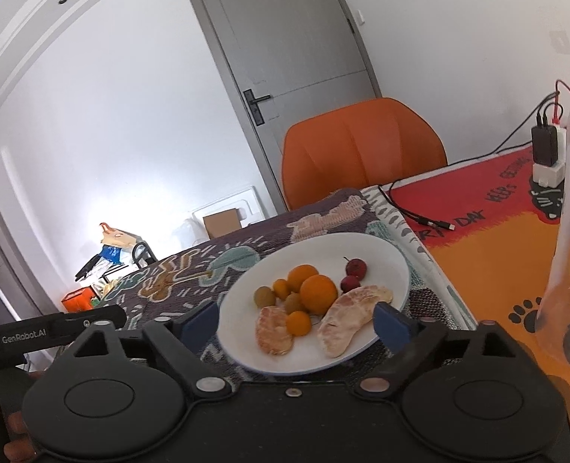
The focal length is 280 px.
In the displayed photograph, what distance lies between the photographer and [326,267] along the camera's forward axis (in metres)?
0.338

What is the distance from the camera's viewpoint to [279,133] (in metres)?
1.645

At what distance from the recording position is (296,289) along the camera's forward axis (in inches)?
12.00

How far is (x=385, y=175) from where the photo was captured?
0.768 metres

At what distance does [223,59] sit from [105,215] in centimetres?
141.7

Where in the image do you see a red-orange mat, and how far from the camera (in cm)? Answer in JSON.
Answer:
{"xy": [492, 230], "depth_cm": 29.7}

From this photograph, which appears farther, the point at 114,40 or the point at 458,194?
the point at 114,40

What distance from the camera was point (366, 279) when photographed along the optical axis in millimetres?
293

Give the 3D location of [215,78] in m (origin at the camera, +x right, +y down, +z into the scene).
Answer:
(-0.427, -0.938, 1.490)

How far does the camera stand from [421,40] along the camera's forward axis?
2.695ft

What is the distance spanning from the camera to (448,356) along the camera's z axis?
7.2cm

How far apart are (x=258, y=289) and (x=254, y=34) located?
1650 millimetres

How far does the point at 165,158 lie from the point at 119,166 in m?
0.378

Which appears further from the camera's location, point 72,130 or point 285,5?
point 72,130

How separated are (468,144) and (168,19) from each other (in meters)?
1.830

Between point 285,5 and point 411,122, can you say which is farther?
point 285,5

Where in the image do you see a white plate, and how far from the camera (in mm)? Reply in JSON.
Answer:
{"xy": [383, 248], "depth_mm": 292}

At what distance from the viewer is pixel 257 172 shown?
5.731 feet

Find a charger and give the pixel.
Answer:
(546, 151)

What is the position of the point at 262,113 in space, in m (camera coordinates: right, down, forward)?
(-0.138, -0.718, 1.591)
